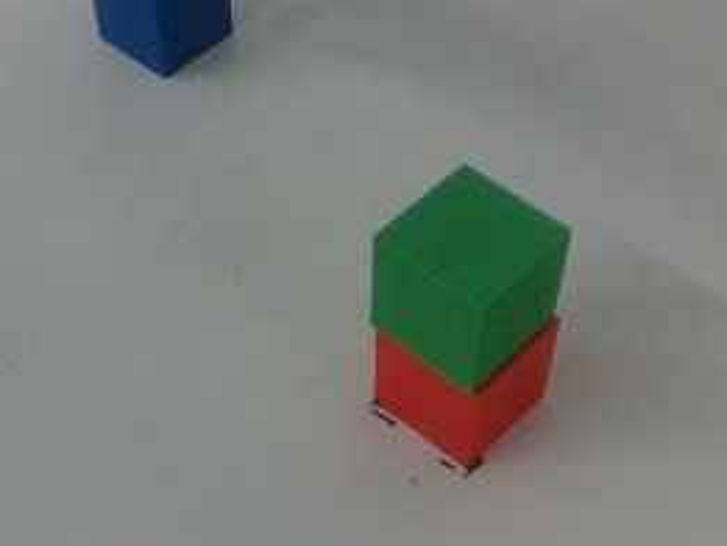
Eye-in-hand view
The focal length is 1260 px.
Operator: What's the depth of point (547, 93) in this frame?
A: 64.6 cm B: 128.6 cm
Robot: A
Operator: which is nearer, point (201, 380) or point (399, 260)
A: point (399, 260) B: point (201, 380)
Robot: A
Operator: Point (380, 129) nearer to the lens than point (310, 430)?
A: No B: Yes
Robot: A
Operator: How far is point (154, 126) from where the picture was taken?
A: 61.6 cm B: 122.5 cm C: 31.0 cm
Robot: A
Operator: What distance separates point (293, 101) from the camera?
A: 63.3 cm B: 99.3 cm C: 155.7 cm
Robot: A
